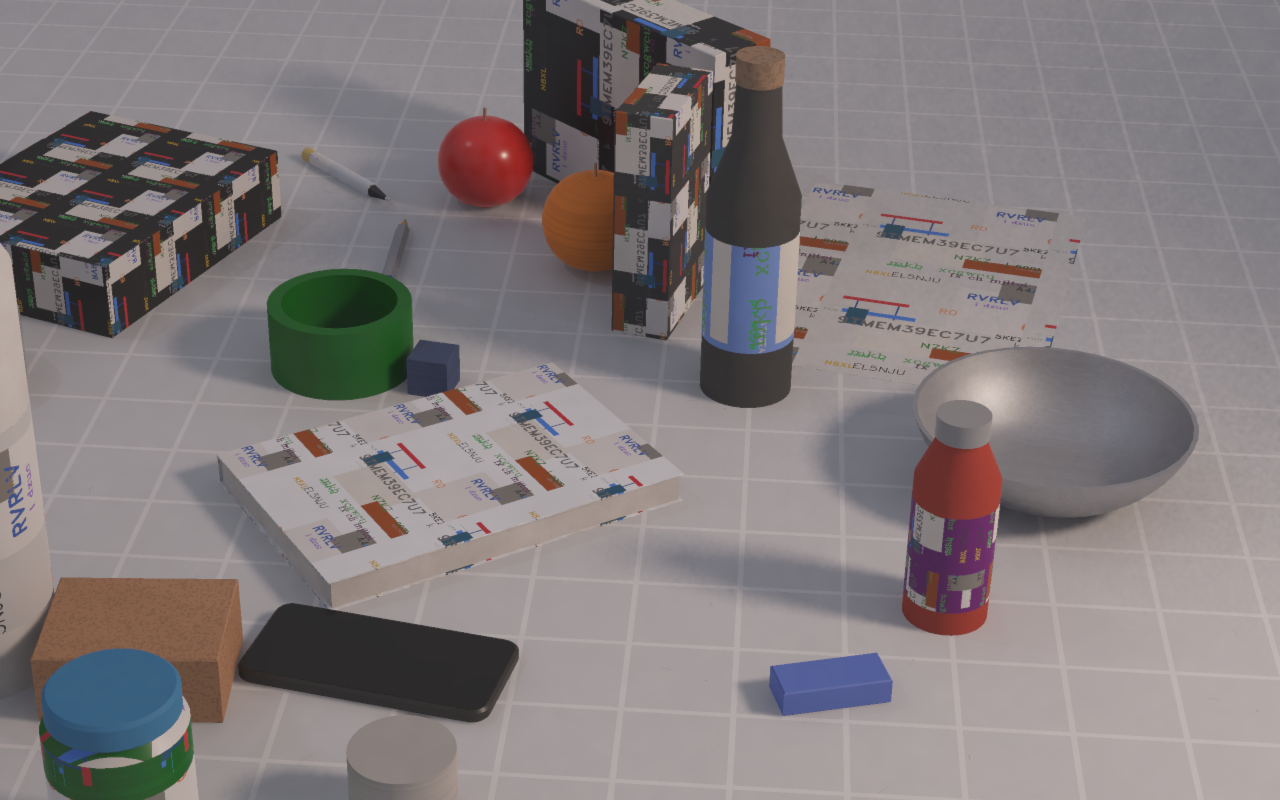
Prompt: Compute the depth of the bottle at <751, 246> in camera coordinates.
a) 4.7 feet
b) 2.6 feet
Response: a) 4.7 feet

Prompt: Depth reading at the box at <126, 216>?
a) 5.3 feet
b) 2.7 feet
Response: a) 5.3 feet

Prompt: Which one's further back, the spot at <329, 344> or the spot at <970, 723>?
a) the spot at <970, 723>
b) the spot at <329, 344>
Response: b) the spot at <329, 344>

